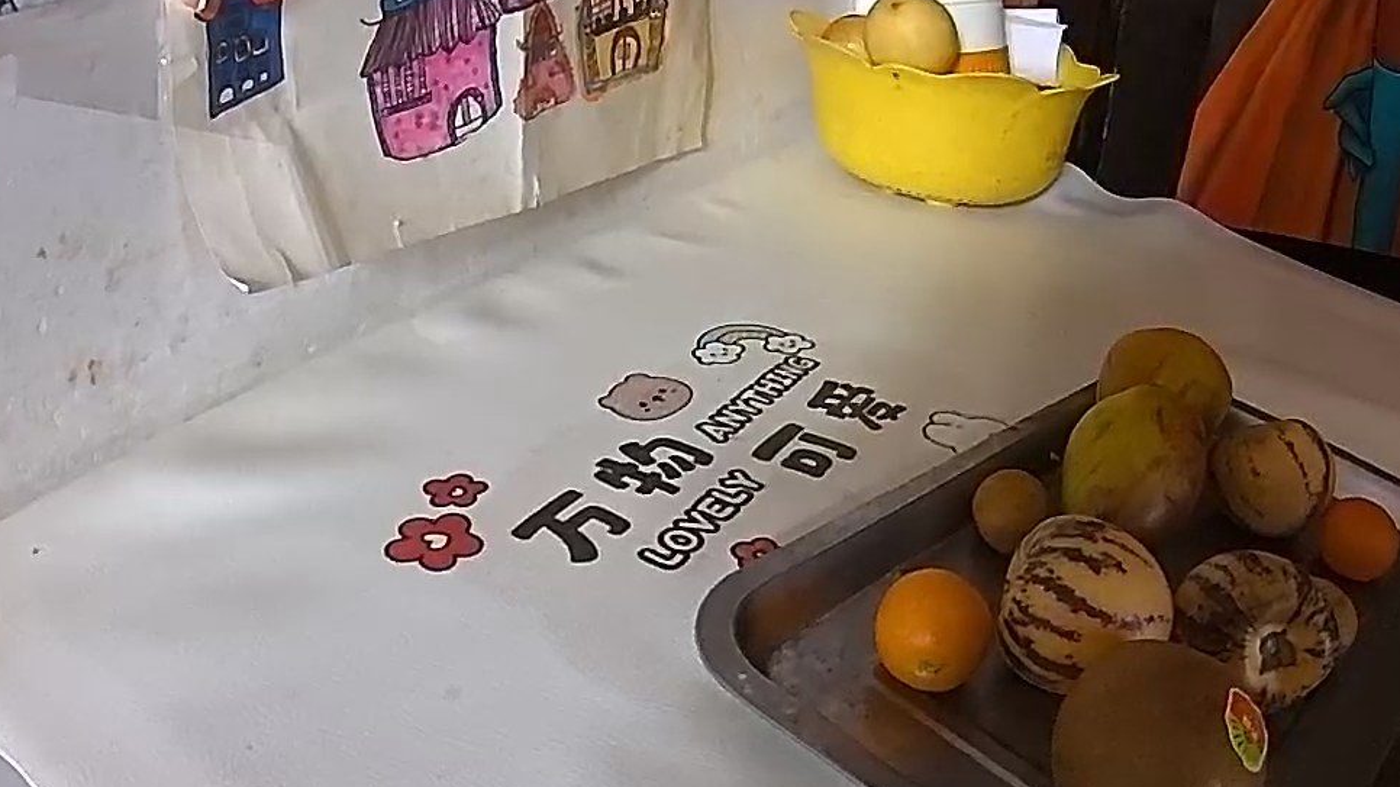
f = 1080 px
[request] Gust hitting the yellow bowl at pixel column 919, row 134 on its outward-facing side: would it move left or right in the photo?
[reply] left
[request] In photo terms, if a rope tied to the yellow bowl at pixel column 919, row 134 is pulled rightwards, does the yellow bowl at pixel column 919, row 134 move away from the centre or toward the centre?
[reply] away from the centre
